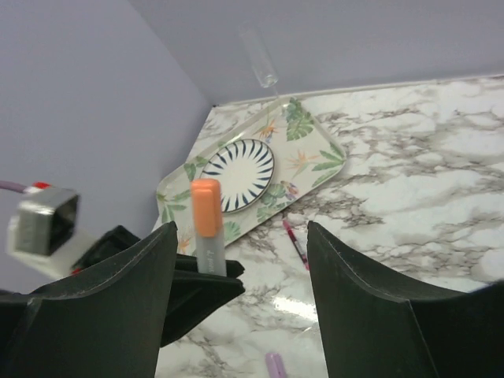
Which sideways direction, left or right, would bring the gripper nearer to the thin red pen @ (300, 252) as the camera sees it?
right
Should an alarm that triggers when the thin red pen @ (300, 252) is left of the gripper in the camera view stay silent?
yes
